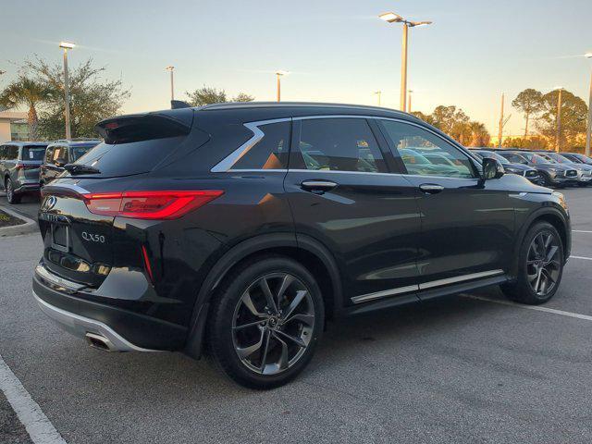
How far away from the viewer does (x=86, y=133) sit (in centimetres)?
3578

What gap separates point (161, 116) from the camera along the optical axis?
3.35 metres

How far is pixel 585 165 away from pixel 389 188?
24.6 meters

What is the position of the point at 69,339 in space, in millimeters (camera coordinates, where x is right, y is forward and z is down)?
(-1727, 4289, 893)

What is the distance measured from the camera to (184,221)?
2.99m

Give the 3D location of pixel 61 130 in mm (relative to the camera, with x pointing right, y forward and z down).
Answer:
(-14935, 35781, -5803)

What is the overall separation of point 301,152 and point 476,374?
180cm

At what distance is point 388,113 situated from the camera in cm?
420

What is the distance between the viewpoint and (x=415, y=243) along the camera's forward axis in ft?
13.1

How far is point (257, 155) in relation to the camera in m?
3.41

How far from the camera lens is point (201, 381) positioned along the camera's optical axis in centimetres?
351

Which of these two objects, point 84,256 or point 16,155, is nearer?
point 84,256

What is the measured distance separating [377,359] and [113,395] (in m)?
1.73

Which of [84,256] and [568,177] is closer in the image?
[84,256]

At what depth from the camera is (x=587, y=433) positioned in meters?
2.81

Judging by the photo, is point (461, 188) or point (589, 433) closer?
point (589, 433)

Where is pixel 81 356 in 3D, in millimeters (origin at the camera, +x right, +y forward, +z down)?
(-1508, 3955, 948)

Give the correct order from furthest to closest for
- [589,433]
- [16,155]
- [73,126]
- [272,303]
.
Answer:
[73,126]
[16,155]
[272,303]
[589,433]

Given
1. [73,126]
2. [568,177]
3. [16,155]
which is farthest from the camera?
[73,126]

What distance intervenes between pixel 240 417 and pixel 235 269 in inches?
31.6

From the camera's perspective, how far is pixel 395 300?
3953 millimetres

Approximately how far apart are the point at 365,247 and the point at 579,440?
162 centimetres

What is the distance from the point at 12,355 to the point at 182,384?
139cm
